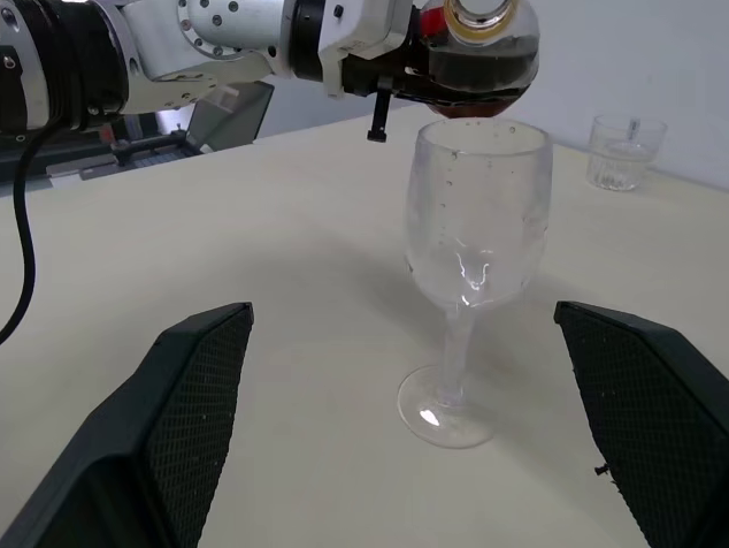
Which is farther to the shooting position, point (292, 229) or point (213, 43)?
point (292, 229)

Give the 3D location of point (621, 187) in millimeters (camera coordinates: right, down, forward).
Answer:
(320, -108, 566)

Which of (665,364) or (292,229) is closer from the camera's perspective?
(665,364)

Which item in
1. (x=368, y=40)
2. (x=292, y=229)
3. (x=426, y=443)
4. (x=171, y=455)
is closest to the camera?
(x=171, y=455)

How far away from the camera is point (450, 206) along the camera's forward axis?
0.646 ft

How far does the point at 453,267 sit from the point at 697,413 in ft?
0.490

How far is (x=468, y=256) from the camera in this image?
8.05 inches

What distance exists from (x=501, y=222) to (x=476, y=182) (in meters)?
0.022

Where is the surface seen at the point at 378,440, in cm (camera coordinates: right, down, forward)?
(0.9, 10.1, 27.5)

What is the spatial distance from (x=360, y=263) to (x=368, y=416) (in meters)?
0.177

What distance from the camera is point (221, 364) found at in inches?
3.25

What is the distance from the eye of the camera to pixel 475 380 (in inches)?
12.29

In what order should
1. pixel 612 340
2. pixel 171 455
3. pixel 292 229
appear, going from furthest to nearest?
pixel 292 229 > pixel 612 340 > pixel 171 455

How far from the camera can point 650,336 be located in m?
0.075

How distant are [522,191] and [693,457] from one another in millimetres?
140

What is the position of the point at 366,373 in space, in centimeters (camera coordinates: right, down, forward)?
(0.1, 7.0, 32.0)

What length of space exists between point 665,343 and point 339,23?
192 mm

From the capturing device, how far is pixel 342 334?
0.354m

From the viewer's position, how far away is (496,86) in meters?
0.235

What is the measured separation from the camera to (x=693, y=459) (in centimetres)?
6.3

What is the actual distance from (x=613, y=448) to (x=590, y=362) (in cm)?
1.6

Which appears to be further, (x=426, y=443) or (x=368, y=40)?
(x=426, y=443)

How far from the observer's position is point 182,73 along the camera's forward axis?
0.850 ft
